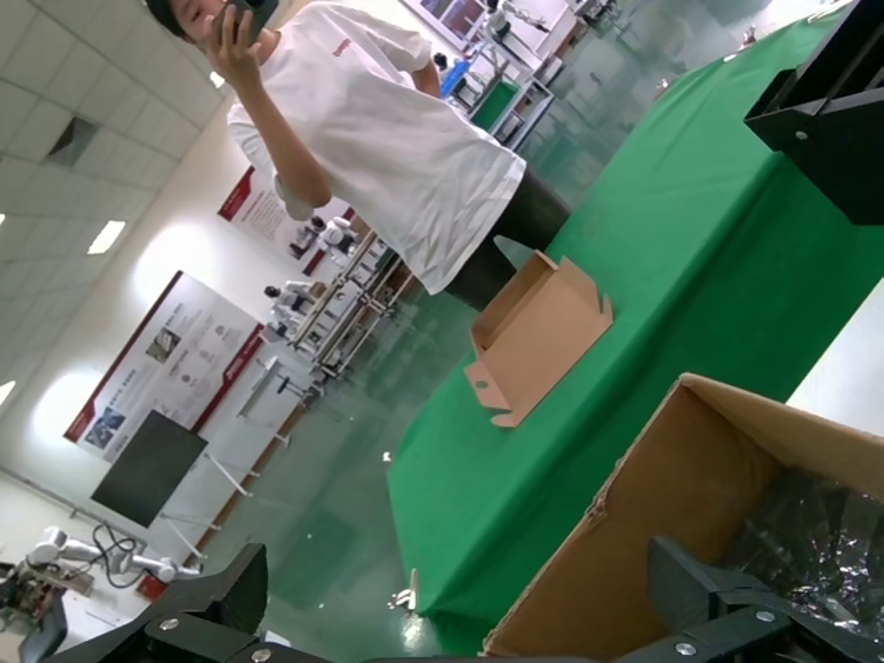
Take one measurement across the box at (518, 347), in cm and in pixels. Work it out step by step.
Real size ~ 29.3 cm
Edge pixels: (477, 393), (585, 275)
Size in pixels = sqrt((585 - 477)**2 + (393 - 275)**2) = 160 px
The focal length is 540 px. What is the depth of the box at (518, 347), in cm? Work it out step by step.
Depth = focal length * real size / size in pixels = 540 * 29.3 / 160 = 98.9 cm
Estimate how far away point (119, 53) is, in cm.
502.4
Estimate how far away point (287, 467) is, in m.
7.13
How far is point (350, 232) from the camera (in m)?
7.62
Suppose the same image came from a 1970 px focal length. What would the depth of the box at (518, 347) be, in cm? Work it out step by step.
Depth = focal length * real size / size in pixels = 1970 * 29.3 / 160 = 360.8 cm
